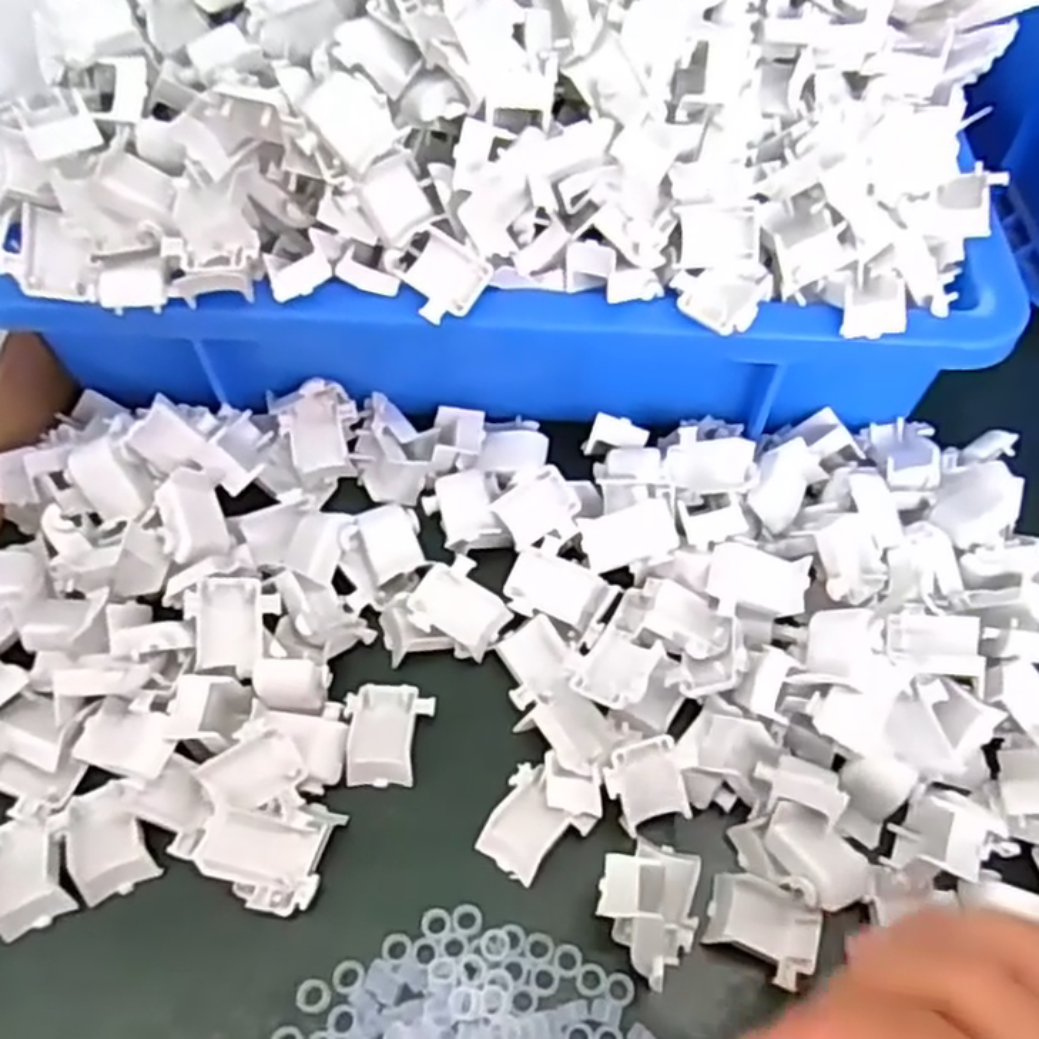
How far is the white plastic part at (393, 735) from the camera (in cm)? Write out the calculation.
Endpoints: (383, 684), (383, 788)
Actual size ~ 3.4 cm
Size in the image = 788 - 684 = 104 px
Focal length ~ 930 px
Depth = focal length * actual size / size in the image = 930 * 3.4 / 104 = 30.4 cm
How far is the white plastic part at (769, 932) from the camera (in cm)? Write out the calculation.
Endpoints: (710, 900), (817, 961)
Actual size ~ 3.7 cm
Size in the image = sqrt((817 - 710)**2 + (961 - 900)**2) = 123 px
Depth = focal length * actual size / size in the image = 930 * 3.7 / 123 = 28.0 cm
